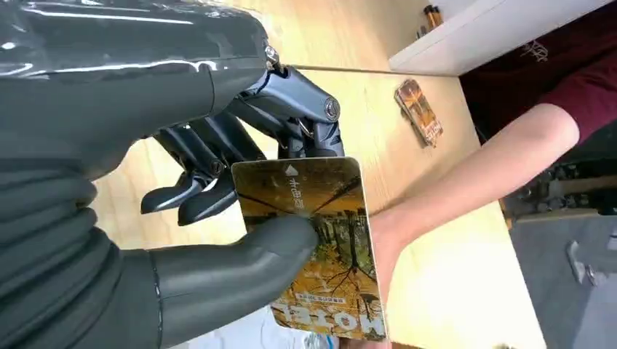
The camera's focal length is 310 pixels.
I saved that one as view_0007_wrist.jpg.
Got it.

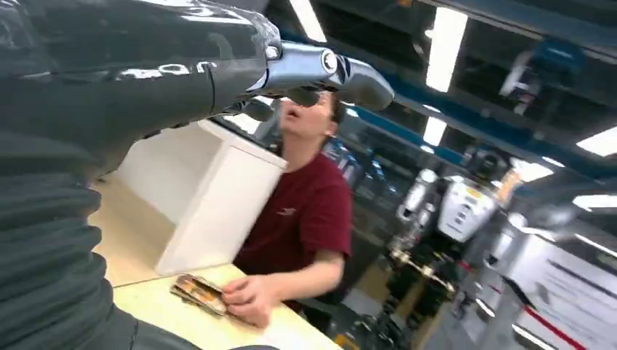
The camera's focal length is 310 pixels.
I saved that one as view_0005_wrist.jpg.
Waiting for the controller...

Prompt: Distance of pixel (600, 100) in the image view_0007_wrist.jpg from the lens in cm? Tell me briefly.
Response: About 48.6 centimeters.

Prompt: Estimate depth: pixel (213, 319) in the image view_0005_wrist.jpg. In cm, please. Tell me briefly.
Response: 45.4 centimeters, roughly.

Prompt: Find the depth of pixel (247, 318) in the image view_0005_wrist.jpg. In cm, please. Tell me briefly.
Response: I'd estimate 48.9 centimeters.

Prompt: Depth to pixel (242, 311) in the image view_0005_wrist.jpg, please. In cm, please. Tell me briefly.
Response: Approximately 48.8 centimeters.

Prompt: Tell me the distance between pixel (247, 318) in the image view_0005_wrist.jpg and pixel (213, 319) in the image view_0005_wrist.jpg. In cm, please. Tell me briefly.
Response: ~5.6 centimeters

